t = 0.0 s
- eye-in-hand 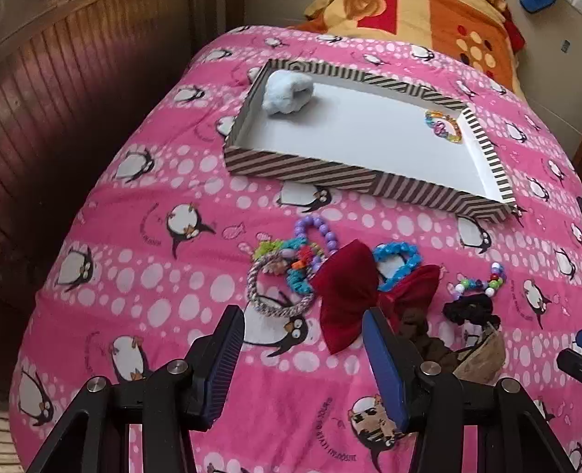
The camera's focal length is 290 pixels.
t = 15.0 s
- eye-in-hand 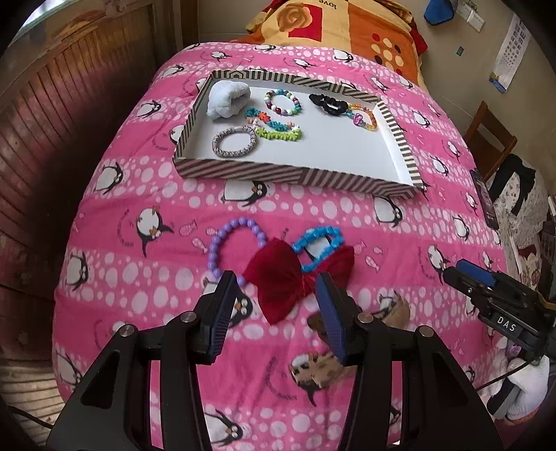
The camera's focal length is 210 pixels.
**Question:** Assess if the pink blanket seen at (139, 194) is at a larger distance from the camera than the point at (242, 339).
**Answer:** Yep

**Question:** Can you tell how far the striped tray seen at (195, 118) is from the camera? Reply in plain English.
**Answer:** Close to 25.5 cm.

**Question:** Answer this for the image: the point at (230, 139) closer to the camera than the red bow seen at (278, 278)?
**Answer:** Nope

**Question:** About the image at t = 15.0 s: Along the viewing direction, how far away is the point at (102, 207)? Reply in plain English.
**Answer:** Estimated at 20.6 cm.

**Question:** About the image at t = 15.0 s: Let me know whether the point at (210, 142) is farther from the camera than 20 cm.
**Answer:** Yep

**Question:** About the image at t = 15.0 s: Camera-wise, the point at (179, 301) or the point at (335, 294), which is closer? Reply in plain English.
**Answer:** Looks like the point at (335, 294).

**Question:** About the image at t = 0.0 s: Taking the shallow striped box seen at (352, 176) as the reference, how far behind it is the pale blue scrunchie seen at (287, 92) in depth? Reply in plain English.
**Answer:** I'd say 4.4 cm.

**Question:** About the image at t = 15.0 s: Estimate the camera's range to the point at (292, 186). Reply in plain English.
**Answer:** I'd estimate 25.5 cm.

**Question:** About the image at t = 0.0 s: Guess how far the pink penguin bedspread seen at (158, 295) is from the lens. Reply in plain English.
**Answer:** Estimated at 20.7 cm.

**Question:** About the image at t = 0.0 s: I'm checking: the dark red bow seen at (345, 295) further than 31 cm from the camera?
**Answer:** Nope

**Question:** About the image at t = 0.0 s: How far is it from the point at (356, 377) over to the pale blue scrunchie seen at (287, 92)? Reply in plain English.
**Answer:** I'd say 29.9 cm.

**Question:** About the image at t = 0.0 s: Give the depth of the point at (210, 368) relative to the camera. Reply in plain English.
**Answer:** I'd estimate 7.8 cm.

